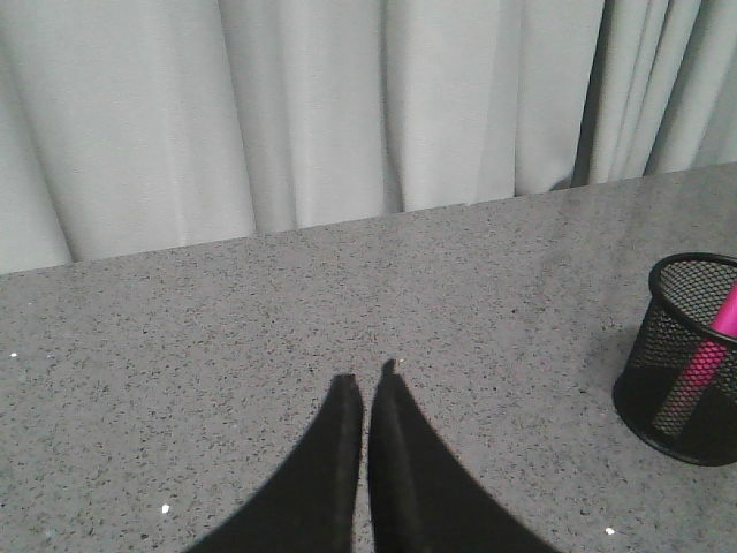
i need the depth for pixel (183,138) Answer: Estimated at 17.9 inches.
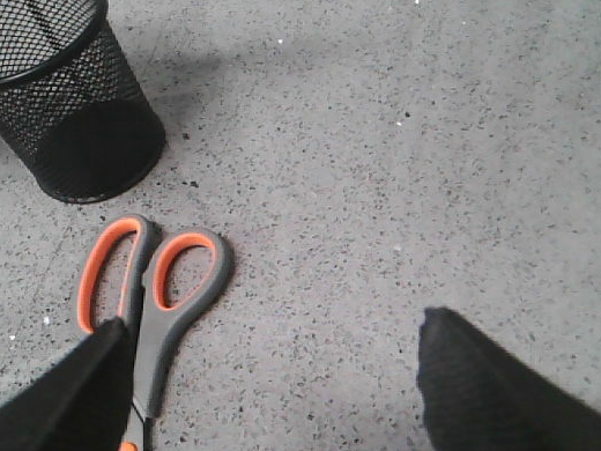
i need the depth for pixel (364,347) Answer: Estimated at 10.0 inches.
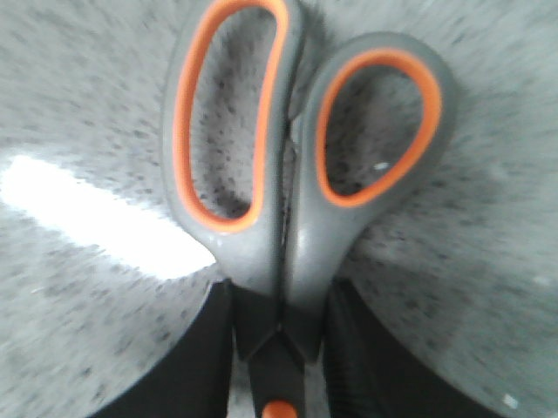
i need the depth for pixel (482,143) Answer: Estimated at 5.8 inches.
